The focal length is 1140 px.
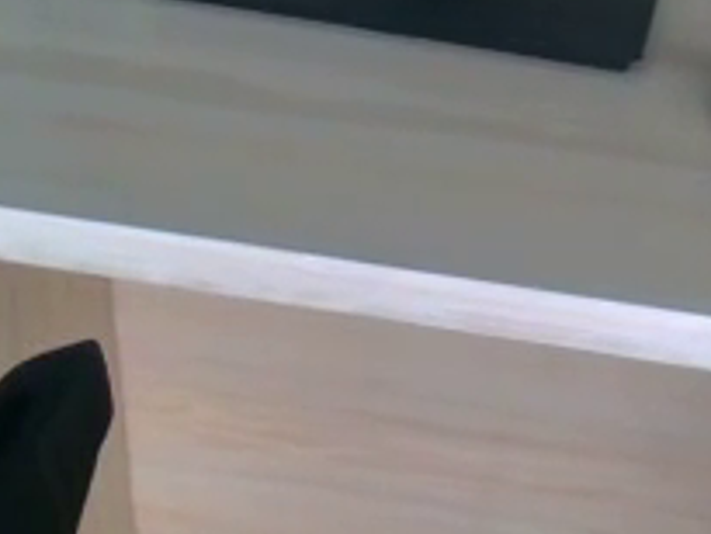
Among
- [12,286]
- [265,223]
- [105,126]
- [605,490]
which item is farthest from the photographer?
[605,490]

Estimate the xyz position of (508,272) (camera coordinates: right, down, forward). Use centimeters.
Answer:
(4.6, 0.2, 33.9)

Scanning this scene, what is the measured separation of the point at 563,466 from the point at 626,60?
1.577 ft

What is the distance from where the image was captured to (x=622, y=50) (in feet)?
1.58

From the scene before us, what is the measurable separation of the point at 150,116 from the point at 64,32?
8.3cm

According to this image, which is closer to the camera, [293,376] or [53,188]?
[53,188]

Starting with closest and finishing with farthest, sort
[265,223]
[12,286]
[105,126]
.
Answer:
[265,223]
[105,126]
[12,286]

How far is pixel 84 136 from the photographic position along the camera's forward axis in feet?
1.33

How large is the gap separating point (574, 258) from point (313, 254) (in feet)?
0.26

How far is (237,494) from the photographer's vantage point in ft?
3.18

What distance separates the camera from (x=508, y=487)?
90.9 centimetres

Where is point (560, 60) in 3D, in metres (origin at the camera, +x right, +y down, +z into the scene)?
(0.085, -0.084, 0.476)

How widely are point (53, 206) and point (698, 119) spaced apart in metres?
0.24

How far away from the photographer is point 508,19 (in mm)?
501

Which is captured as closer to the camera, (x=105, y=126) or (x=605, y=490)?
(x=105, y=126)

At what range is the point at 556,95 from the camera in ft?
1.47

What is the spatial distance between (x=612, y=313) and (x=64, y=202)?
0.17 meters

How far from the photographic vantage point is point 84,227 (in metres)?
0.36

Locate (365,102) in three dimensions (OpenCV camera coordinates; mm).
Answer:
(5, -59, 432)

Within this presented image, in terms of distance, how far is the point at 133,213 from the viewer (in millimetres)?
363

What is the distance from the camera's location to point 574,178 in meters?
0.39

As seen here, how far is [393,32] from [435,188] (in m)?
0.13

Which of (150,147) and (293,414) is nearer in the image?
(150,147)
